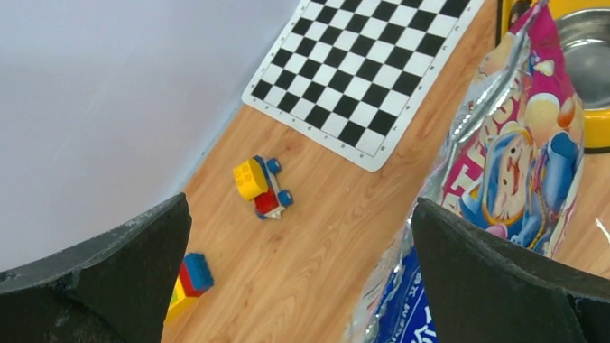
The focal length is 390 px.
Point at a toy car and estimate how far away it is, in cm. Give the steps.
Pixel: (255, 172)
Opposite edges: (252, 157), (273, 218)
Apparent size = sqrt((273 - 252)**2 + (218 - 157)**2) = 65 px
Real size ~ 10.4 cm
Distance = focal length * real size / apparent size = 390 * 10.4 / 65 = 62.4 cm
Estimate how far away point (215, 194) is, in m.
0.73
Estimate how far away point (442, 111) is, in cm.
57.8
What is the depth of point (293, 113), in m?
0.71
